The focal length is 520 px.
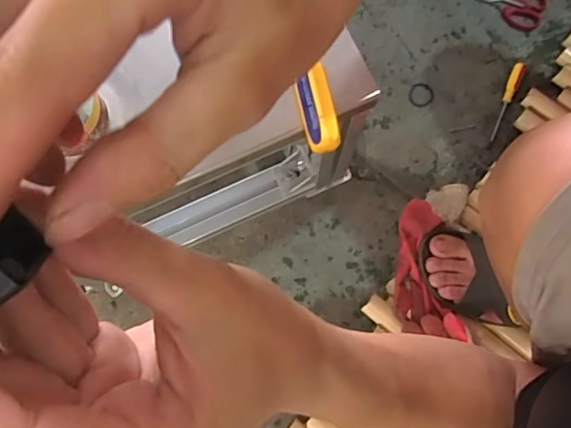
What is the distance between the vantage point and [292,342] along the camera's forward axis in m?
0.184

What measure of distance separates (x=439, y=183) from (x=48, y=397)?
2.152 feet

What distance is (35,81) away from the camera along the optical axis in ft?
0.347

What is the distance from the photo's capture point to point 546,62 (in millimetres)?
761

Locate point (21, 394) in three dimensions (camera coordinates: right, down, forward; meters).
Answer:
(-0.068, 0.047, 0.134)

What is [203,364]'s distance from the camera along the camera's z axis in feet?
0.510

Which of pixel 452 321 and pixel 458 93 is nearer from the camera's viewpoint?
pixel 452 321

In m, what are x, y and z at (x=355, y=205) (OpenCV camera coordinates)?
(0.099, -0.011, 0.727)

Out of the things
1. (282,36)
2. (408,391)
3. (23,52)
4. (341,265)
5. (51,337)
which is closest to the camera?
(23,52)

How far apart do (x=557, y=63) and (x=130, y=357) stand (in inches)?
30.61

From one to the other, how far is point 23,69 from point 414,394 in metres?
0.235

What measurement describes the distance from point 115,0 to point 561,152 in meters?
0.215

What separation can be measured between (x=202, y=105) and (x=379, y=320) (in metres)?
0.549

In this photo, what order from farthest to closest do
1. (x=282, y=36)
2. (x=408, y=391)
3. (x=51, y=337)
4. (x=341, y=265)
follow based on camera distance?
(x=341, y=265)
(x=408, y=391)
(x=51, y=337)
(x=282, y=36)

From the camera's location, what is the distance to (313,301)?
701mm

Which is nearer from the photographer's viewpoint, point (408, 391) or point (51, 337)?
point (51, 337)

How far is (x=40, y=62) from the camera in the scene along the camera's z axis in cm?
10.5

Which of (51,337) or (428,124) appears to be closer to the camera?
(51,337)

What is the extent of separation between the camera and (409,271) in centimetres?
64.3

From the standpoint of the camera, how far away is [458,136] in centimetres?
74.6

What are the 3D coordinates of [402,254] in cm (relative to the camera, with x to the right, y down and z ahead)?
(14.7, 5.1, 65.1)

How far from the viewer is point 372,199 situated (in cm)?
72.8

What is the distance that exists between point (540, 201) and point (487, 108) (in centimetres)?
56.2
